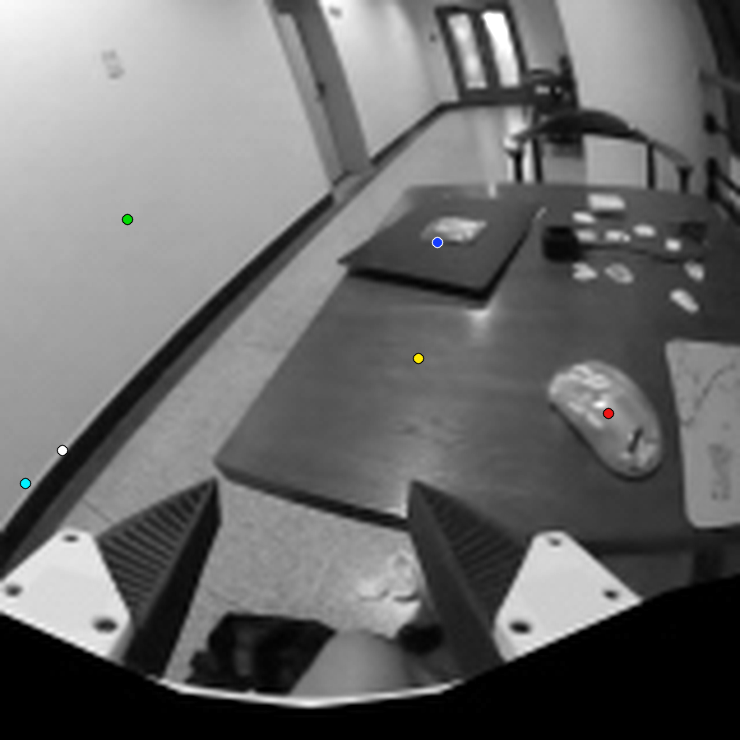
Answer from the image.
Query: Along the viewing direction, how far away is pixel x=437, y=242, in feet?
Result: 1.9 feet.
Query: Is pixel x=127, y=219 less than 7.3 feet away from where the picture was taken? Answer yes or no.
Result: Yes.
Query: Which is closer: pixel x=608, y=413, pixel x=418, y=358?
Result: Pixel x=608, y=413.
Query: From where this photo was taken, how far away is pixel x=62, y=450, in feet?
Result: 4.6 feet.
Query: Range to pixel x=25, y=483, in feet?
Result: 4.0 feet.
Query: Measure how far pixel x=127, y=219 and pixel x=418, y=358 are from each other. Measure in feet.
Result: 5.7 feet.
